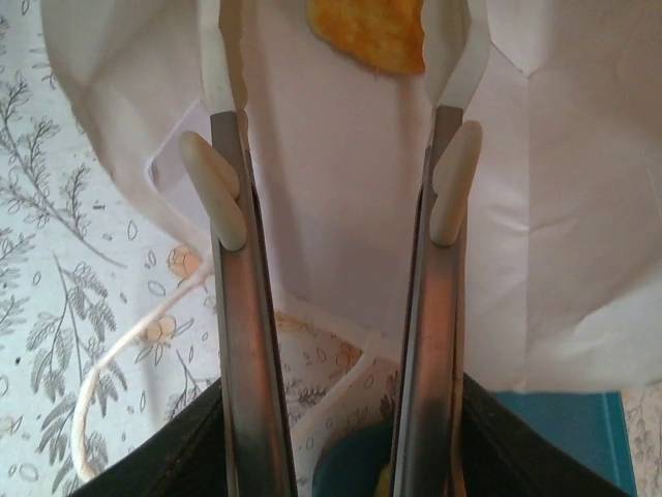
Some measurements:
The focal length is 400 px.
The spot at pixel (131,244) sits 19.5 cm from the camera.
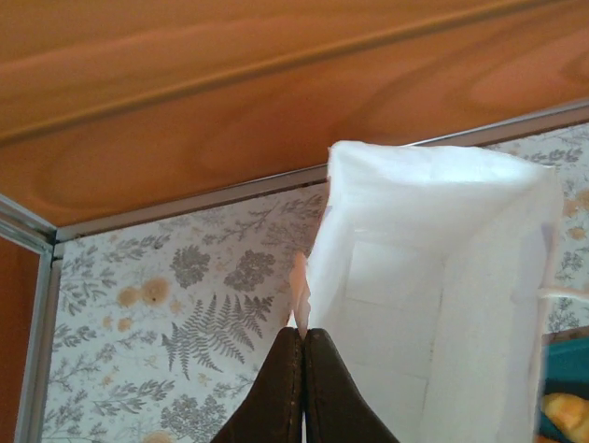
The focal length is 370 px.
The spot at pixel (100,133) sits 44.6 cm from the camera.
